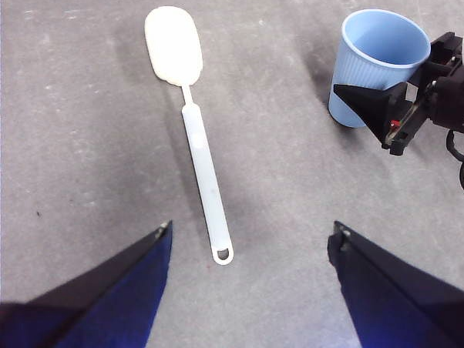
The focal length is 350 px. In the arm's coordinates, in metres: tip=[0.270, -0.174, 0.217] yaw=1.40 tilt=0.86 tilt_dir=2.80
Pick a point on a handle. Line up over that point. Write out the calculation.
Handle: pixel (221, 247)
Going straight down, the gripper lands at: (209, 300)
Offset right in the picture: about 0.008 m
Offset up in the picture: about 0.043 m
Picture right, in the arm's axes = (cos(yaw), sin(yaw)) = (cos(1.40), sin(1.40)) = (0.170, 0.985)
Picture up, in the arm's axes = (-sin(yaw), cos(yaw)) = (-0.985, 0.170)
Move = offset right * picture right + offset up * picture up = 0.008 * (0.170, 0.985) + 0.043 * (-0.985, 0.170) = (-0.041, 0.015) m
Goal = tip + move = (0.270, -0.174) + (-0.041, 0.015) = (0.229, -0.159) m
Length of the move = sqrt((-0.041)^2 + 0.015^2) = 0.044 m
Lined up to begin with (within 0.02 m)? 0.044 >= 0.02, so no
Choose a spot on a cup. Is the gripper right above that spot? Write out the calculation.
Cup: pixel (384, 47)
Going straight down, the gripper lands at: (209, 300)
Offset right in the picture: about 0.166 m
Offset up in the picture: about 0.245 m
Picture right, in the arm's axes = (cos(yaw), sin(yaw)) = (cos(1.40), sin(1.40)) = (0.170, 0.985)
Picture up, in the arm's axes = (-sin(yaw), cos(yaw)) = (-0.985, 0.170)
Move = offset right * picture right + offset up * picture up = 0.166 * (0.170, 0.985) + 0.245 * (-0.985, 0.170) = (-0.213, 0.205) m
Goal = tip + move = (0.270, -0.174) + (-0.213, 0.205) = (0.057, 0.031) m
Length of the move = sqrt((-0.213)^2 + 0.205^2) = 0.296 m
Lined up (within 0.02 m)? 0.296 >= 0.02, so no
